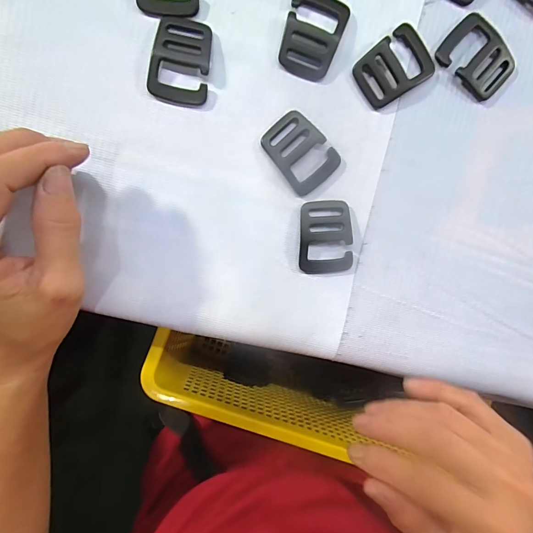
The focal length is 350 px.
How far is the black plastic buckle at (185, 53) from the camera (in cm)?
19.3
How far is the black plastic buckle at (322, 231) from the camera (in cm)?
21.3
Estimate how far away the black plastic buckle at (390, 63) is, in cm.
20.1
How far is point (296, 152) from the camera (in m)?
0.202
